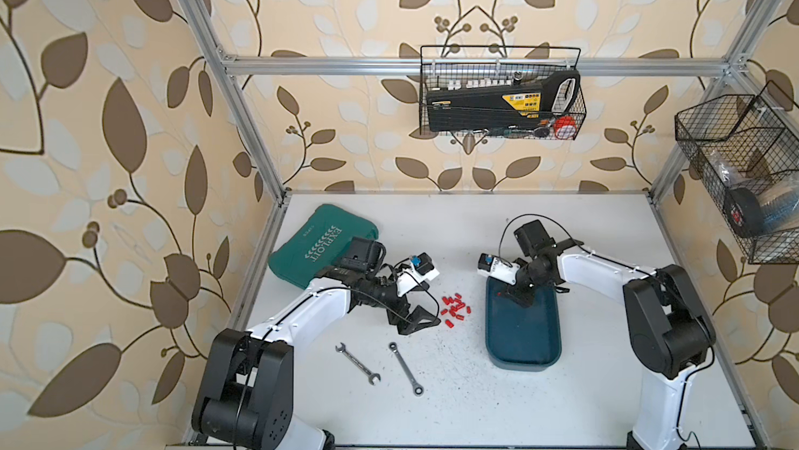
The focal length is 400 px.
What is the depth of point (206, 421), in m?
0.449
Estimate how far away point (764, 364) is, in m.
0.853
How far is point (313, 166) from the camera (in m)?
1.200
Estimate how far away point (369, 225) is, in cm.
109.1
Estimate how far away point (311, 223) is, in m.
1.095
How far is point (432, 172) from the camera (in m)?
1.212
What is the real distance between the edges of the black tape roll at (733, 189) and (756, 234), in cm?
8.5
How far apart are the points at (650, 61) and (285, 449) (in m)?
1.061
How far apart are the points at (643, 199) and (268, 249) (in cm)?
113.6
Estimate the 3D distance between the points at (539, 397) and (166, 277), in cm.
80.3
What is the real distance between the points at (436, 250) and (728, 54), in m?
0.834
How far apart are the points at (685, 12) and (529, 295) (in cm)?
69.7
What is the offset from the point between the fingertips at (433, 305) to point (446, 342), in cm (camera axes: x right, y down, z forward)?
3.0, 10.3, 8.3
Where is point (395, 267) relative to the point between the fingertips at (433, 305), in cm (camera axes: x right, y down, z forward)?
-7.0, -8.8, -8.8
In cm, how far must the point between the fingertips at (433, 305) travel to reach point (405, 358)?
15.8
